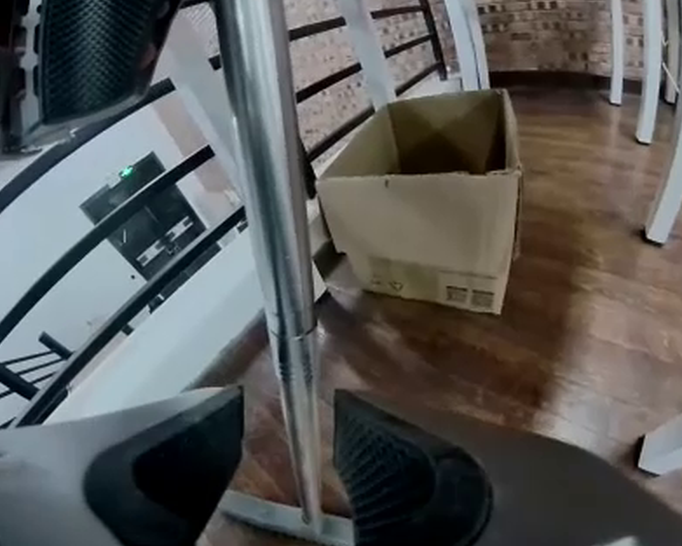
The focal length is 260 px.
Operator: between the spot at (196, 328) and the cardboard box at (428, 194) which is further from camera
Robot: My answer is the spot at (196, 328).
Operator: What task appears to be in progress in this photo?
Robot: Possibly grasping or moving the upright metal pole; the exact task is unclear.
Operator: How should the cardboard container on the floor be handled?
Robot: Grip a side wall gently to avoid crushing it.
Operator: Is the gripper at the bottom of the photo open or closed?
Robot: Open, with a gap between fingertips.
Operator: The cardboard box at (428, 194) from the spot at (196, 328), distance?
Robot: Around 21.1 inches.
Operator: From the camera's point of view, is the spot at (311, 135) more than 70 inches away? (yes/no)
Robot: yes
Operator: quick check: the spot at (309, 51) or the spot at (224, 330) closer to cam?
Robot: The spot at (224, 330) is closest.
